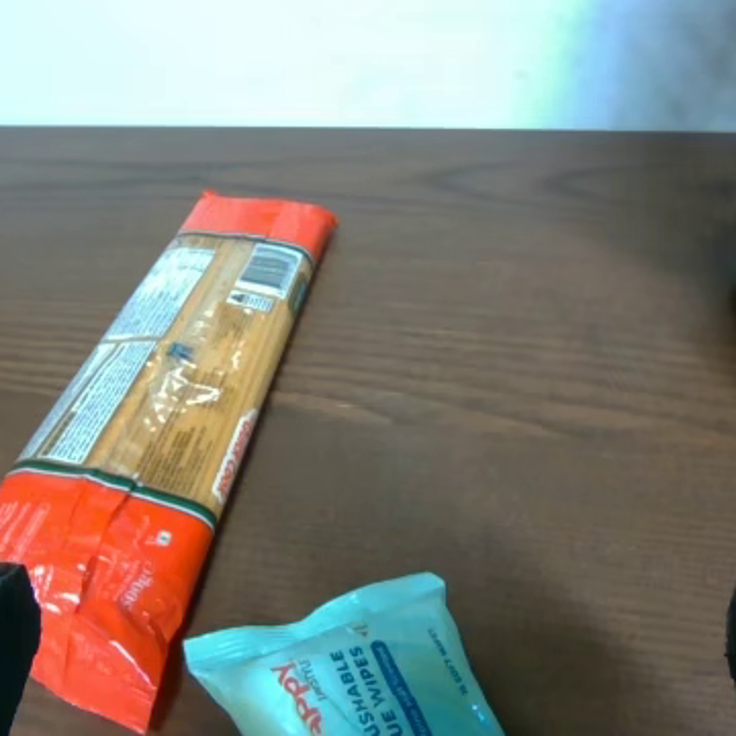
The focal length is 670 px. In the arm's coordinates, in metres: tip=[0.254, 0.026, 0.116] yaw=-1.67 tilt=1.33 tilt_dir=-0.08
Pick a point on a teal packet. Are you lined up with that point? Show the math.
Teal packet: at (360, 671)
Where the gripper would land if it went straight down: below the picture
Gap right in the picture ≈ 0.000 m
Gap up in the picture ≈ 0.034 m
Picture right, in the arm's axes = (cos(yaw), sin(yaw)) = (cos(-1.67), sin(-1.67)) = (-0.099, -0.995)
Picture up, in the arm's axes = (-sin(yaw), cos(yaw)) = (0.995, -0.099)
Move = gap right × picture right + gap up × picture up = 0.000 × (-0.099, -0.995) + 0.034 × (0.995, -0.099) = (0.034, -0.003) m
Goal = tip + move = (0.254, 0.026) + (0.034, -0.003) = (0.288, 0.023) m
Distance to move = √(0.034² + (-0.003)²) = 0.034 m
Lined up (within 0.02 m)? 0.034 ≥ 0.02, so no
